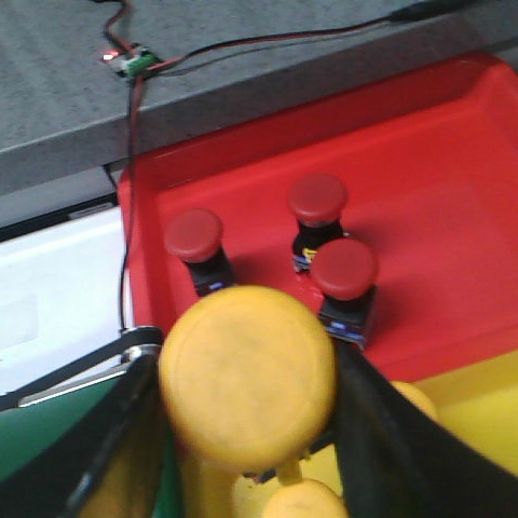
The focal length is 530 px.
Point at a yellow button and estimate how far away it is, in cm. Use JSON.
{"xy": [247, 375], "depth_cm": 10.2}
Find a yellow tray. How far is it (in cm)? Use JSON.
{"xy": [504, 421], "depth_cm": 30.4}
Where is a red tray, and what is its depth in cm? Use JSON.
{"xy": [460, 173], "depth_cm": 41.2}
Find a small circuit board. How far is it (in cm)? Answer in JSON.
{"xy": [130, 63], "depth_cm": 39.6}
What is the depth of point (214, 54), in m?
0.41
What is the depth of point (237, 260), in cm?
40.3
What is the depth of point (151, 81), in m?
0.40
